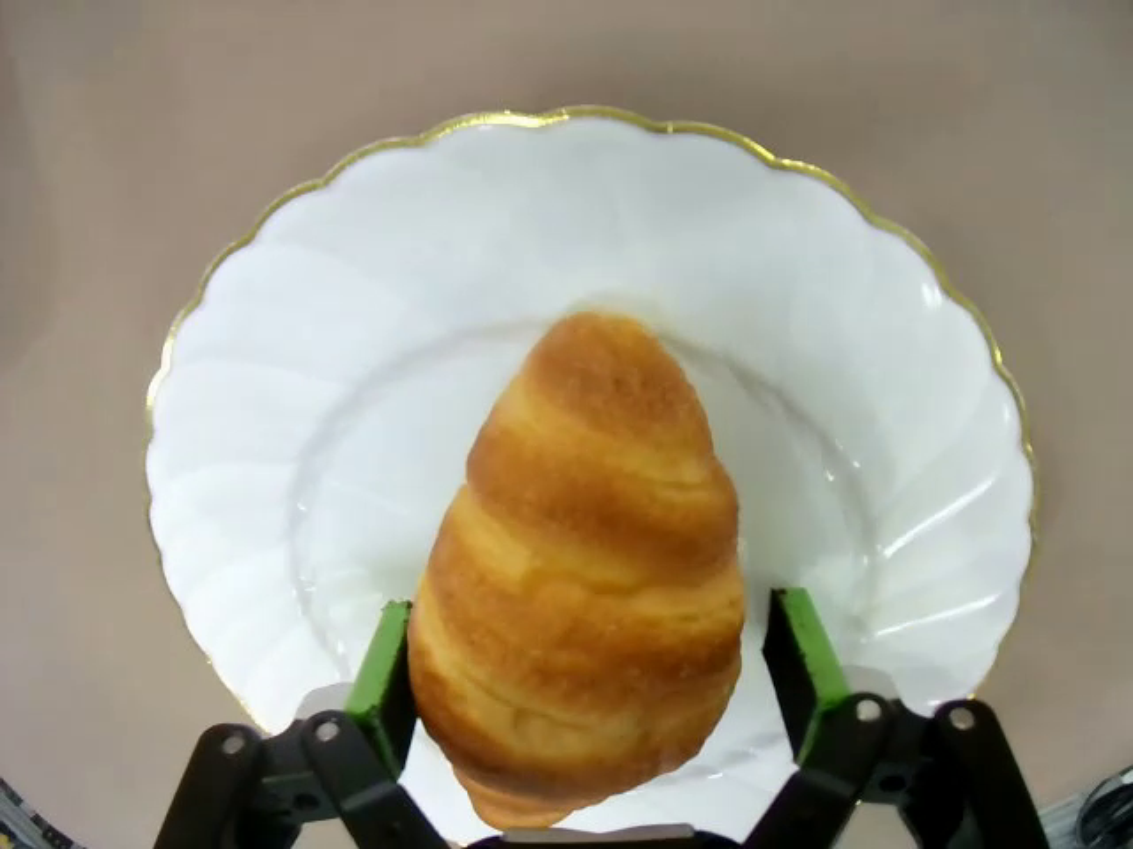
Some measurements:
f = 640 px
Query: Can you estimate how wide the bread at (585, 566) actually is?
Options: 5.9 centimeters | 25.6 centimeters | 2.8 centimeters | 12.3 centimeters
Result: 5.9 centimeters
